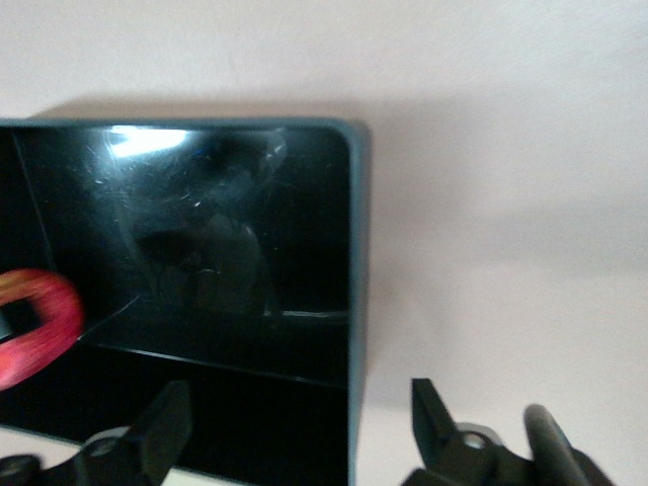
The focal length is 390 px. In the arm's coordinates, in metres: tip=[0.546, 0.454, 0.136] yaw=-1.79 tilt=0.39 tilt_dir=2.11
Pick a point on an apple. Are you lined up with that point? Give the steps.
Apple: pixel (55, 301)
Spot straight below the gripper: (364, 256)
Offset right in the image ≈ -0.245 m
Offset up in the image ≈ -0.042 m
Image right, in the arm's axes = (cos(yaw), sin(yaw)) = (cos(-1.79), sin(-1.79)) = (-0.217, -0.976)
Image up, in the arm's axes = (-sin(yaw), cos(yaw)) = (0.976, -0.217)
Move = offset right × image right + offset up × image up = -0.245 × (-0.217, -0.976) + (-0.042) × (0.976, -0.217) = (0.012, 0.248) m
New position = tip + move = (0.546, 0.454) + (0.012, 0.248) = (0.558, 0.702) m
Distance to move = √(0.012² + 0.248²) = 0.248 m
Lined up (within 0.02 m)? 0.248 ≥ 0.02, so no
